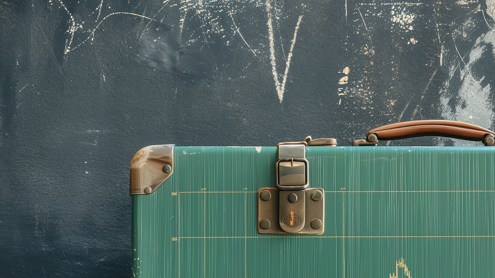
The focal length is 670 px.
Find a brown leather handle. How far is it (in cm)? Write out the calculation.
Pixel: (430, 131)
Edges: (367, 131), (491, 131)
Apparent span = 491 - 367 = 124 px
True span: about 12.7 cm
Distance = focal length * true span / apparent span = 670 * 12.7 / 124 = 68.6 cm
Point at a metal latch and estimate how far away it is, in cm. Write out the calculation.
Pixel: (292, 194)
Edges: (285, 233), (306, 137)
Apparent span = sqrt((306 - 285)^2 + (233 - 137)^2) = 98 px
True span: about 9.0 cm
Distance = focal length * true span / apparent span = 670 * 9.0 / 98 = 61.5 cm
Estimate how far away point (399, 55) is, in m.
0.853
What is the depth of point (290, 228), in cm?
61.8
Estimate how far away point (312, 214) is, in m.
0.622
